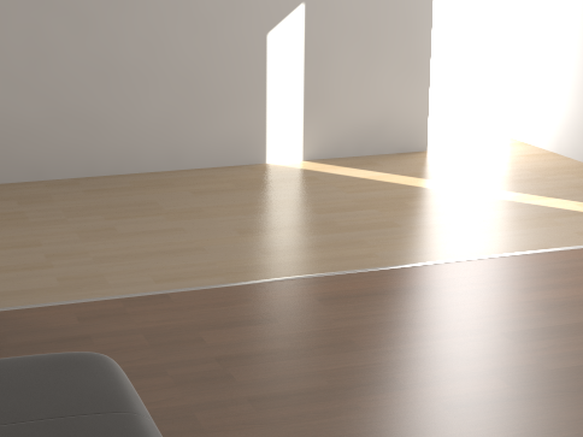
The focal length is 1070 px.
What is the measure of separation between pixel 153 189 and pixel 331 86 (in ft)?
4.38

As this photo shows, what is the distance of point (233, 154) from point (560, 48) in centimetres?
206

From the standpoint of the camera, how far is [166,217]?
5.18 meters

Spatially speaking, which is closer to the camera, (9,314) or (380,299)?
(9,314)

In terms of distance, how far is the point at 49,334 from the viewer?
371 centimetres

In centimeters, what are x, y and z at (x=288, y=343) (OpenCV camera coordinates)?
(-1, 43, 369)

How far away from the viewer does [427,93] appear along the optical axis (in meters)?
6.60

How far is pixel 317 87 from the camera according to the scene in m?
6.32

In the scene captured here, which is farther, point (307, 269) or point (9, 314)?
point (307, 269)

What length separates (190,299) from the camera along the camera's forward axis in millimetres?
4083

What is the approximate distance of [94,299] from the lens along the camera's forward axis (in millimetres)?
4056

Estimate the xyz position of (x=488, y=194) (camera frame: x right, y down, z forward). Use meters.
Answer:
(1.02, -0.13, 5.69)

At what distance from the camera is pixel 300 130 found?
250 inches

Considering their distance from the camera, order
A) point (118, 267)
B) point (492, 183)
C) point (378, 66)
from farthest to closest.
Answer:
point (378, 66) → point (492, 183) → point (118, 267)

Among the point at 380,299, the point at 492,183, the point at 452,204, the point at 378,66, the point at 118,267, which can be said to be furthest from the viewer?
the point at 378,66

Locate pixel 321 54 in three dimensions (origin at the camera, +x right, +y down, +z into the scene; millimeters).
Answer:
(171, -961, 6272)

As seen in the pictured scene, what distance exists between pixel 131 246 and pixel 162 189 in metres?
1.02

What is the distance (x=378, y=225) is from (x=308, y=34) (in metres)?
1.60

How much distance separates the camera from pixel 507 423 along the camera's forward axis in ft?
10.4

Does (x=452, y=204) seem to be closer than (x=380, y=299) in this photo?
No

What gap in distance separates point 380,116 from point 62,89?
1946 millimetres

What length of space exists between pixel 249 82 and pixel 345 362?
2.92 m

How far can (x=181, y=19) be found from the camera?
5.90 m
